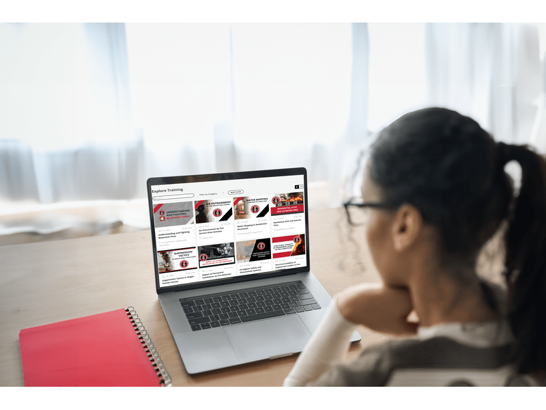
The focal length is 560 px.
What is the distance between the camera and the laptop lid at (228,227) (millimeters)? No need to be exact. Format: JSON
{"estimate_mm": 1255}
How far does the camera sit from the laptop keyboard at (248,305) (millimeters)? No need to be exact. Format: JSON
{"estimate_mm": 1165}
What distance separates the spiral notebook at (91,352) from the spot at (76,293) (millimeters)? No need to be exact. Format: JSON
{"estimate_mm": 267}
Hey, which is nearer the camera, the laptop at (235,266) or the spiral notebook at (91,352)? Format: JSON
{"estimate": "spiral notebook"}
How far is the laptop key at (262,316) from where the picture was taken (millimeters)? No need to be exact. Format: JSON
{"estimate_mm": 1132}
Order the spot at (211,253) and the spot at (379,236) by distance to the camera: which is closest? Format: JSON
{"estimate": "spot at (379,236)"}
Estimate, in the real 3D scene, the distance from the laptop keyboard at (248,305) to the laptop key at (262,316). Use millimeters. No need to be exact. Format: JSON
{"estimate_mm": 47}
